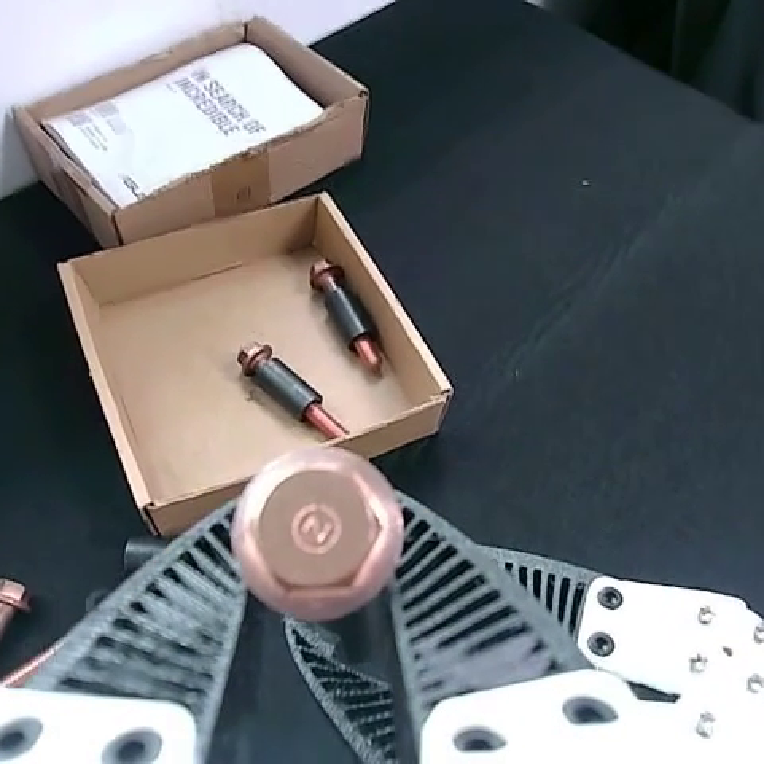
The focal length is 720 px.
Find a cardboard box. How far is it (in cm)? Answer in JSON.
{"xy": [166, 306], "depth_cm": 39.0}
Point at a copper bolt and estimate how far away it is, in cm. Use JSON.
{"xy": [7, 596], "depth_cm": 30.1}
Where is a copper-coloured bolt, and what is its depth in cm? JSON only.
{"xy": [319, 526], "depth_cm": 9.4}
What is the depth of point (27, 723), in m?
0.069
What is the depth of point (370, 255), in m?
0.435
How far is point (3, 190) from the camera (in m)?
0.452
